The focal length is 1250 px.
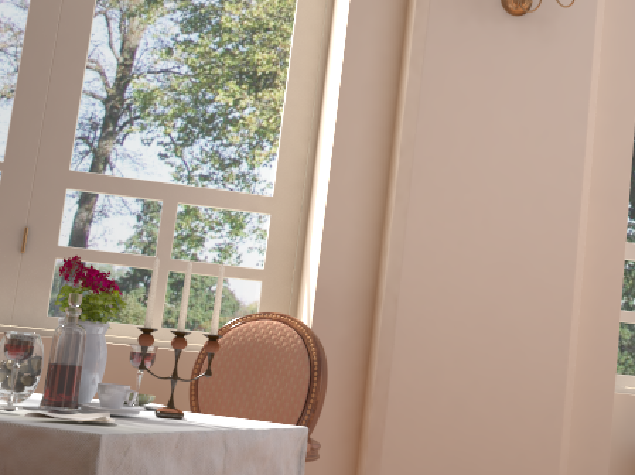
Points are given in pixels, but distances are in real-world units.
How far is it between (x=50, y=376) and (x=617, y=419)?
86.9 inches

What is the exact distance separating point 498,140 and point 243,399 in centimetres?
107

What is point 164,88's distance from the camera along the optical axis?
408 cm

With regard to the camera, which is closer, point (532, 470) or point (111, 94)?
point (532, 470)

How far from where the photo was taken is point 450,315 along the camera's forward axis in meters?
3.65

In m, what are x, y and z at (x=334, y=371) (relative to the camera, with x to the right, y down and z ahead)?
(0.05, 0.39, 3.74)

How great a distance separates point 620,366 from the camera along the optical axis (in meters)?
4.25

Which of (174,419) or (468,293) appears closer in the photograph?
(174,419)

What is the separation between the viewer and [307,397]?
3355 mm

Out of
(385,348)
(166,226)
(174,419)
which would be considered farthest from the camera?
(166,226)

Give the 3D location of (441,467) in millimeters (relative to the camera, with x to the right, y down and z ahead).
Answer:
(357, 652, 3613)

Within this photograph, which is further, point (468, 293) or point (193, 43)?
point (193, 43)

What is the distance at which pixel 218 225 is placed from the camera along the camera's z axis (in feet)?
13.4

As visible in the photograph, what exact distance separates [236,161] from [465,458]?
1.21 meters

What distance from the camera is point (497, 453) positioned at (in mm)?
3641

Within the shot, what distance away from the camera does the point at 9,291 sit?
395 cm

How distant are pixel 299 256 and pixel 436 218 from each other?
606mm

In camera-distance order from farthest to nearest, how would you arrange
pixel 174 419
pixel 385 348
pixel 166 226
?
1. pixel 166 226
2. pixel 385 348
3. pixel 174 419

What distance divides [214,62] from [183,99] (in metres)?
0.16

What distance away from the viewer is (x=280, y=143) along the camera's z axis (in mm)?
4112

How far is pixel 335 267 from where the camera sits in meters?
3.76

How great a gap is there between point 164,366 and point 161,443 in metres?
1.64

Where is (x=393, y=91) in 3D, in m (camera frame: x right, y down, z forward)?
(0.23, -0.45, 3.82)
